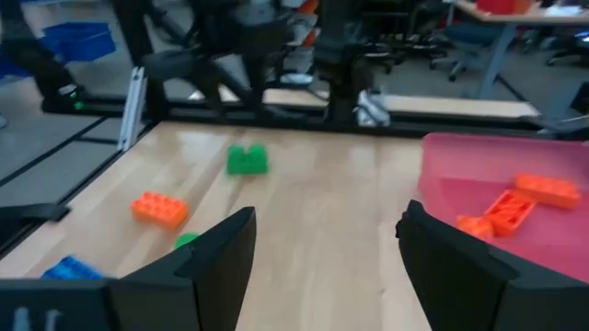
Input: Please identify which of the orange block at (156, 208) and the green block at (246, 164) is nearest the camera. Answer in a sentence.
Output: For the orange block at (156, 208) versus the green block at (246, 164), closer to the camera is the orange block.
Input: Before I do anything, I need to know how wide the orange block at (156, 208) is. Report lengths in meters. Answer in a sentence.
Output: The real-world width of the orange block at (156, 208) is close to 0.036 m.
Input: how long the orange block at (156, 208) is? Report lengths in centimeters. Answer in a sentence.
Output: At full length, the orange block at (156, 208) measures close to 6.6 cm.
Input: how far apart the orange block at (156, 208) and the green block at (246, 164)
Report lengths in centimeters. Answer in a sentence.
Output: Taking depth into account, the orange block at (156, 208) and the green block at (246, 164) are 13.1 cm apart.
